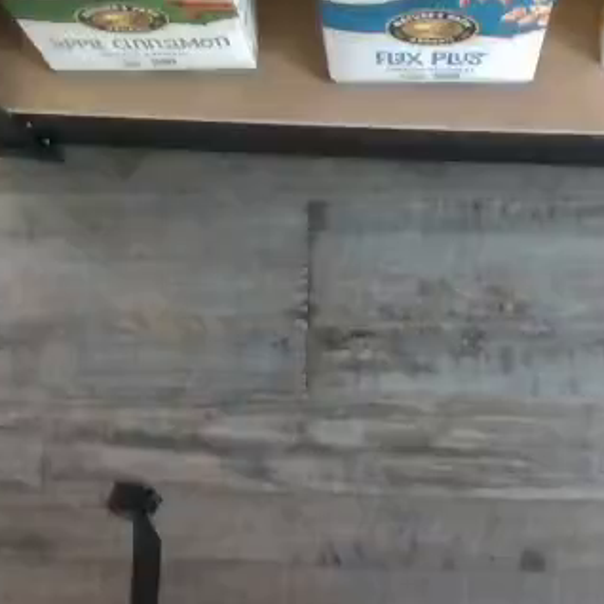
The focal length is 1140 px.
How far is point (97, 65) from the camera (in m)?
0.697
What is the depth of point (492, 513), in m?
0.771
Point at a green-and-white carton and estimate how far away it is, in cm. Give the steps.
Pixel: (99, 4)
Endpoints: (4, 4), (251, 4)
Apparent size = 251 − 4 = 247 px
Physical size ≈ 13.2 cm
Depth = focal length × physical size / apparent size = 1140 × 13.2 / 247 = 60.9 cm
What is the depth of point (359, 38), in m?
0.644
